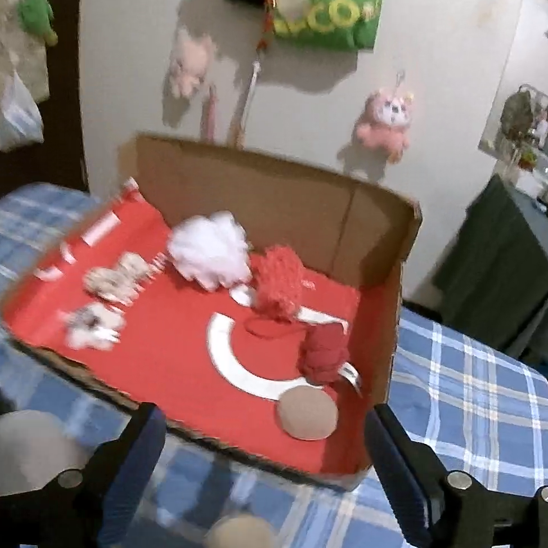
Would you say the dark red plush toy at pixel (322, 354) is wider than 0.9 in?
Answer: Yep.
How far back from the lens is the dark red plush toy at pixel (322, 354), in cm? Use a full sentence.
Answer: From where the picture was taken, the dark red plush toy at pixel (322, 354) is about 31.4 cm away.
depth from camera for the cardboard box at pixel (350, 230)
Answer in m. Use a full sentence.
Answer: The range from the camera to the cardboard box at pixel (350, 230) is 0.378 m.
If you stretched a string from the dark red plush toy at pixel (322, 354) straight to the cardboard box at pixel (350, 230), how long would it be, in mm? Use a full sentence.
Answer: The estimated distance from the cardboard box at pixel (350, 230) to the dark red plush toy at pixel (322, 354) is 155 mm.
